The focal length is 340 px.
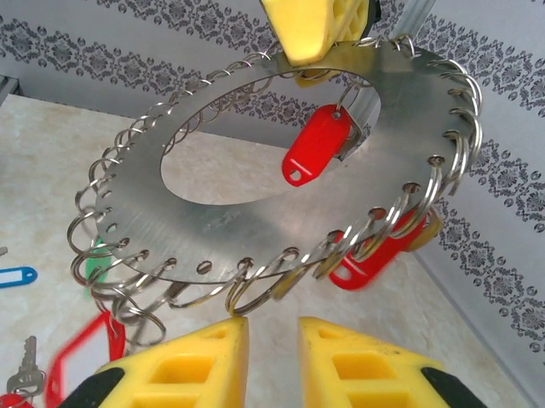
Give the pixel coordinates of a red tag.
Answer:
[317, 146]

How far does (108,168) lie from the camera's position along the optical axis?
0.14 m

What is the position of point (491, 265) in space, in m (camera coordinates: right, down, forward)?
(0.370, 0.098, 0.560)

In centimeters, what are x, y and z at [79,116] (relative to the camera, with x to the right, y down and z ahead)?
(-34.3, -16.3, 59.0)

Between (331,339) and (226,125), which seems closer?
(331,339)

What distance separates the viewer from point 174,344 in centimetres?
7.4

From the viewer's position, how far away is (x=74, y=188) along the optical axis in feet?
1.48

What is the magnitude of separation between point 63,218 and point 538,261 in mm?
671

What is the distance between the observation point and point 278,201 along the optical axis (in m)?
0.09

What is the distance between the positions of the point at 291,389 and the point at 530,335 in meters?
0.40

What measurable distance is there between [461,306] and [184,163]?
21.90 inches

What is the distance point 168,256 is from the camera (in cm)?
9.0

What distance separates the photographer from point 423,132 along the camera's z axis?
9.2cm

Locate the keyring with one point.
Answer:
(255, 225)

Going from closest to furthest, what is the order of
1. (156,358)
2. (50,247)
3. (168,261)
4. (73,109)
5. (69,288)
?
(156,358) < (168,261) < (69,288) < (50,247) < (73,109)

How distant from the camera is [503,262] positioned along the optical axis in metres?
0.55

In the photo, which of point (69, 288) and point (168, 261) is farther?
point (69, 288)

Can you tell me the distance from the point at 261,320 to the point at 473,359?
33.0cm

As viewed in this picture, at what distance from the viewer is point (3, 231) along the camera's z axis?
1.190 ft
